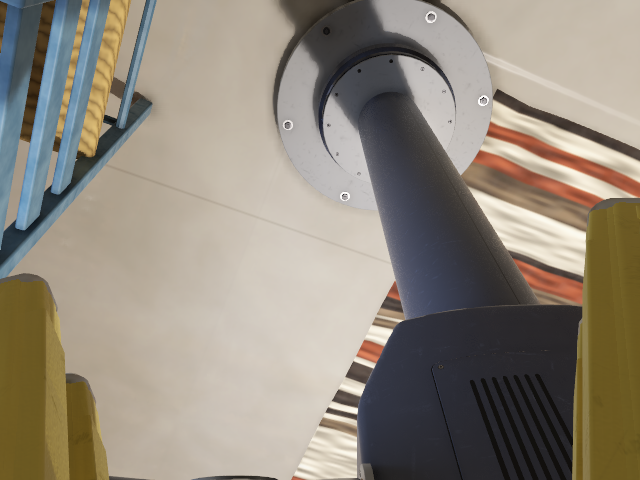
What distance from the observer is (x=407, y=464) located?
0.394m

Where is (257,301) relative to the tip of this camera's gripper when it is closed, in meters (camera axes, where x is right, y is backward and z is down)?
(-0.189, -1.641, 0.168)

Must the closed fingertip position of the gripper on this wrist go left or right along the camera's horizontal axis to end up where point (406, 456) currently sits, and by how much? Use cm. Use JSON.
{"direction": "right", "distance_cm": 5.8}

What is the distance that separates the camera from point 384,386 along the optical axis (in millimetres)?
466

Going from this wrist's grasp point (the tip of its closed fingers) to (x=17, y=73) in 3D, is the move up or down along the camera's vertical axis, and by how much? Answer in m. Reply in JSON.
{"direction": "up", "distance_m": 0.194}

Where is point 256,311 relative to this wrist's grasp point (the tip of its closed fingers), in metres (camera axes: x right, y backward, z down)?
(-0.194, -1.658, 0.200)

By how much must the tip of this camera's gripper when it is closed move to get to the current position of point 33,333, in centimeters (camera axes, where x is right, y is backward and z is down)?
(-5.6, 3.1, 0.0)

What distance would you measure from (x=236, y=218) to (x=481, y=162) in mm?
688

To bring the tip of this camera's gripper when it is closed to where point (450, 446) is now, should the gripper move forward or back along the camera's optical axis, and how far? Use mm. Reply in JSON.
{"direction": "forward", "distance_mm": 250}

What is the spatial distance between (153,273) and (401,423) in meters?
1.420

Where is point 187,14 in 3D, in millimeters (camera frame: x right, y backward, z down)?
(-316, -1410, -537)

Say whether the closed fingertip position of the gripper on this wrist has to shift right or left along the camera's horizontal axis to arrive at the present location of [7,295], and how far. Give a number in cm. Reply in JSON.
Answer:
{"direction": "left", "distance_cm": 6.8}

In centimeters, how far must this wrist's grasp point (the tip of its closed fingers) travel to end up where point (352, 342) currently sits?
174.8

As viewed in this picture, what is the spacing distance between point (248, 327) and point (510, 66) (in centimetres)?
105.2

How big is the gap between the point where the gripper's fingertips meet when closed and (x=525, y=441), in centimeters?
29.6

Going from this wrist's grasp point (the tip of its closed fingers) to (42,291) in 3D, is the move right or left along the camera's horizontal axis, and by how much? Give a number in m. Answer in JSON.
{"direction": "left", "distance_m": 0.062}

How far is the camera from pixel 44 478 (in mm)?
82

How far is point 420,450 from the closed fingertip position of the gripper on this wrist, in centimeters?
29.1

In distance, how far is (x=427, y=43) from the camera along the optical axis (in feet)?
4.610

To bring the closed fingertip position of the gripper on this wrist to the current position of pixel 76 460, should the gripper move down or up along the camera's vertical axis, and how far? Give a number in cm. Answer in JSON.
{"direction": "down", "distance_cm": 2.9}
